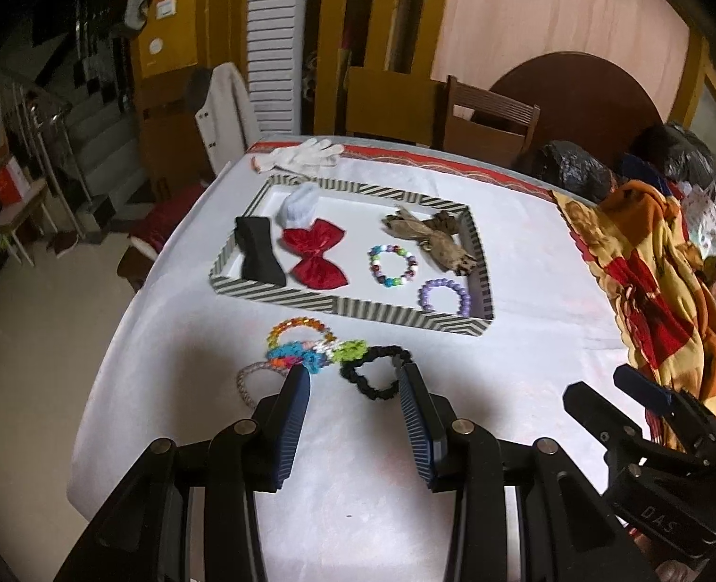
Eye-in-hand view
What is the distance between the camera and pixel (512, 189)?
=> I'd say 0.583 metres.
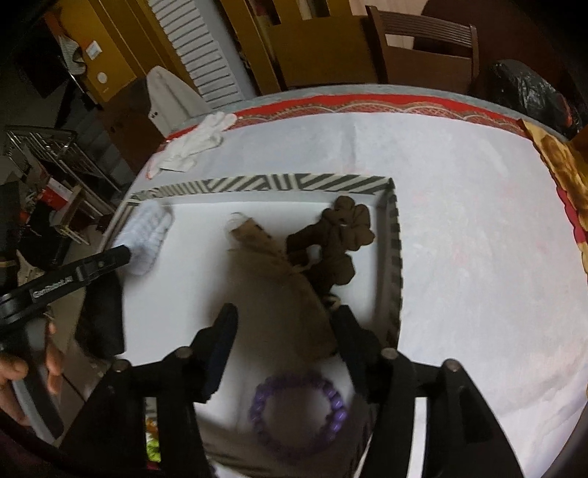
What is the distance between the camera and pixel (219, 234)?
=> I'd say 0.220 metres.
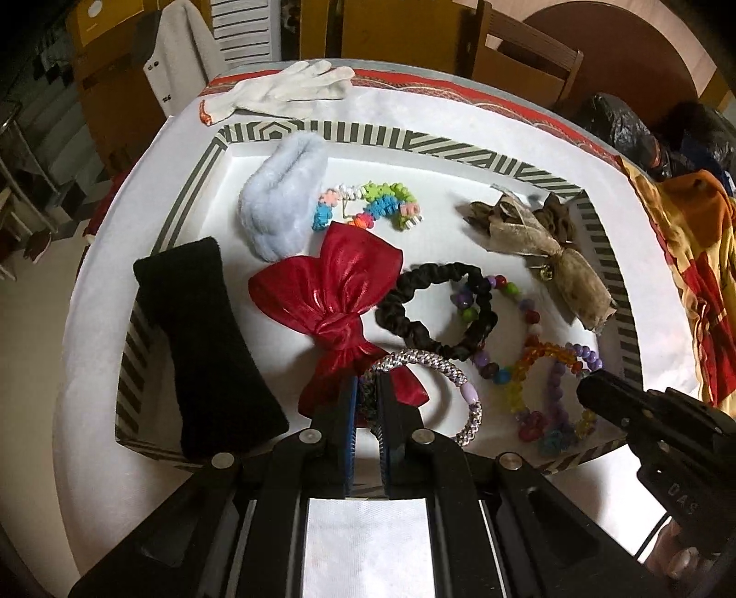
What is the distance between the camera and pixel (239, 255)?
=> I'd say 0.164 metres.
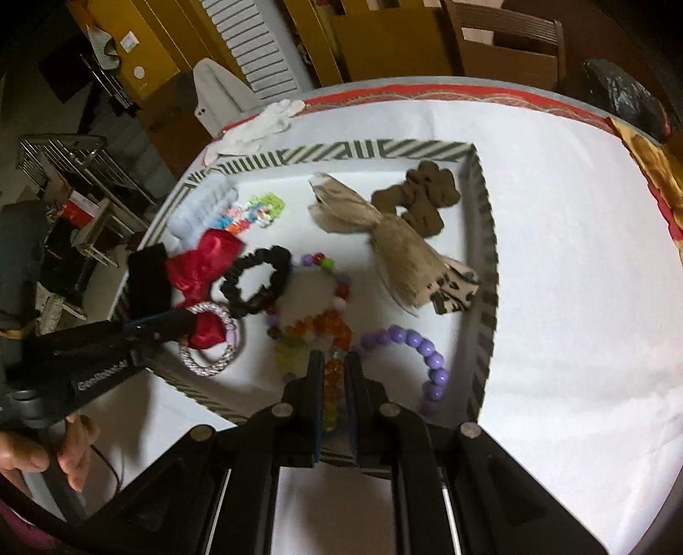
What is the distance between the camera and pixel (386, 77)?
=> I'd say 0.610 metres.
